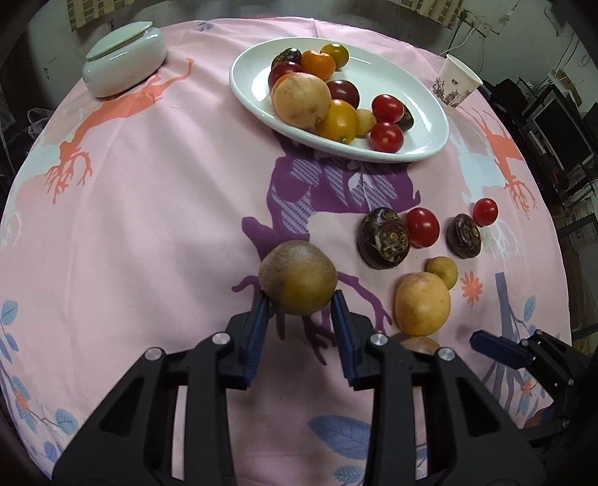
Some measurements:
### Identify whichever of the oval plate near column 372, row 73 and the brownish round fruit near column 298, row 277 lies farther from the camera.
oval plate

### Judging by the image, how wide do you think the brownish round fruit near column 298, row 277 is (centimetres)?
3.6

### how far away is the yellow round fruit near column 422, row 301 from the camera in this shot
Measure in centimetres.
12.9

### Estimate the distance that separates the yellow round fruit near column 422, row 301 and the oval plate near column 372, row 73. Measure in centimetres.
31.1

